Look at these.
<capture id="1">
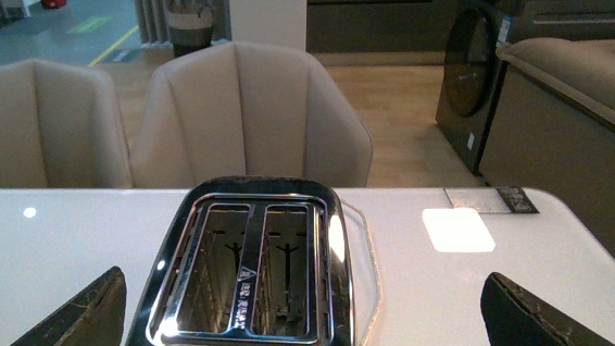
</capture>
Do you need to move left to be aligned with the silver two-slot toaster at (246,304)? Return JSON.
{"estimate": true}
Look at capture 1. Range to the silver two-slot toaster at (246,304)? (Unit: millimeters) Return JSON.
{"estimate_mm": 303}
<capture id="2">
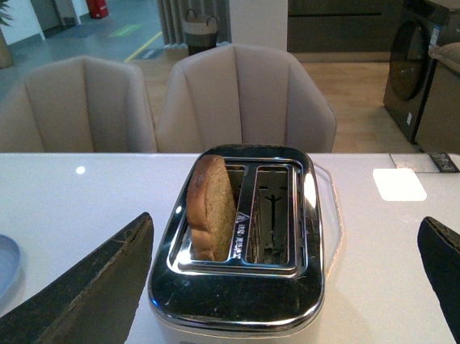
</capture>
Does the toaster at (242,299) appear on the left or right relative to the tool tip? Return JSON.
{"estimate": "left"}
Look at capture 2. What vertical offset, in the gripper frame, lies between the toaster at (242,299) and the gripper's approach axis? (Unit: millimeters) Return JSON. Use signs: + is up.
{"up_mm": -156}
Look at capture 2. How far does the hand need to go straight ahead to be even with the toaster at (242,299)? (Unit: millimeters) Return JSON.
{"estimate_mm": 85}
